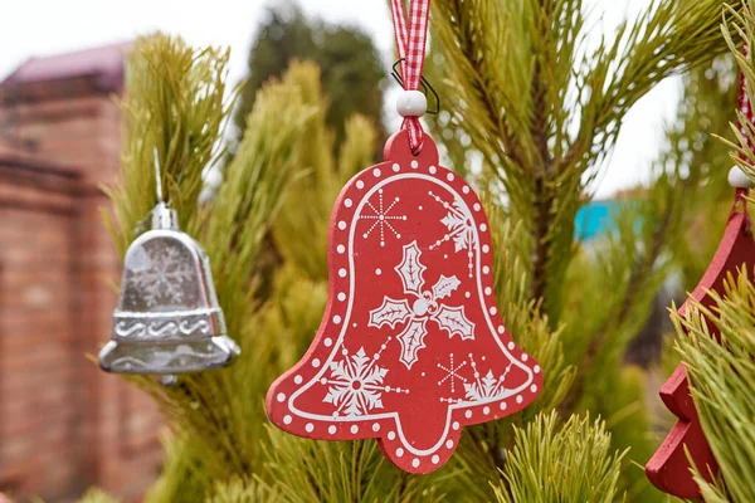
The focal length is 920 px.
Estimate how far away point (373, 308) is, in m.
0.284
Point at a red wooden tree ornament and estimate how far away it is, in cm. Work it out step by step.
Pixel: (405, 320)
Edge pixels: (395, 463), (425, 136)
Span in the image = √((425 − 395)² + (463 − 136)²) = 328 px
True span ≈ 10.3 cm
Distance from the camera = focal length × true span ÷ span in the image = 920 × 10.3 ÷ 328 = 28.9 cm
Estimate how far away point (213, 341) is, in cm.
31.9
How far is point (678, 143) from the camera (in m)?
0.413
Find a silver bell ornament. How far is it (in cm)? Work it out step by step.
Pixel: (167, 307)
Edge pixels: (157, 189), (167, 382)
Span in the image = √((167 − 157)² + (382 − 189)²) = 193 px
True span ≈ 6.7 cm
Distance from the camera = focal length × true span ÷ span in the image = 920 × 6.7 ÷ 193 = 31.9 cm
